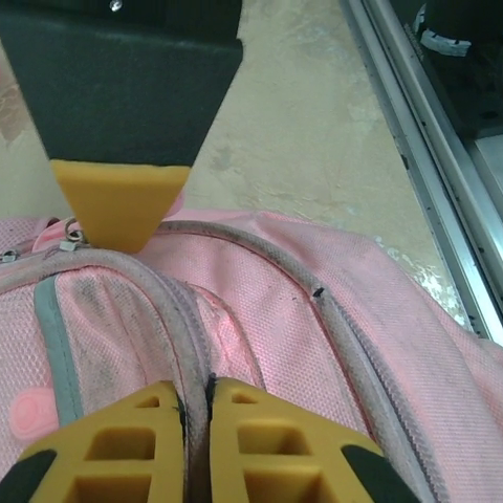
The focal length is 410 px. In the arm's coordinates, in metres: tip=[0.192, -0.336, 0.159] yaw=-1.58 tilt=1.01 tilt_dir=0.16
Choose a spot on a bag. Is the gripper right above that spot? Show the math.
Bag: pixel (5, 329)
Going straight down, the gripper lands at: (264, 448)
Error right in the picture ~ -0.058 m
Error up in the picture ~ 0.022 m
Picture right, in the arm's axes = (cos(yaw), sin(yaw)) = (cos(-1.58), sin(-1.58)) = (-0.009, -1.000)
Picture up, in the arm's axes = (-sin(yaw), cos(yaw)) = (1.000, -0.009)
Move = error right * picture right + error up * picture up = -0.058 * (-0.009, -1.000) + 0.022 * (1.000, -0.009) = (0.023, 0.058) m
New position = tip + move = (0.192, -0.336) + (0.023, 0.058) = (0.215, -0.278) m
Distance to move = sqrt(0.023**2 + 0.058**2) = 0.062 m
Lined up (within 0.02 m)? 0.062 >= 0.02, so no
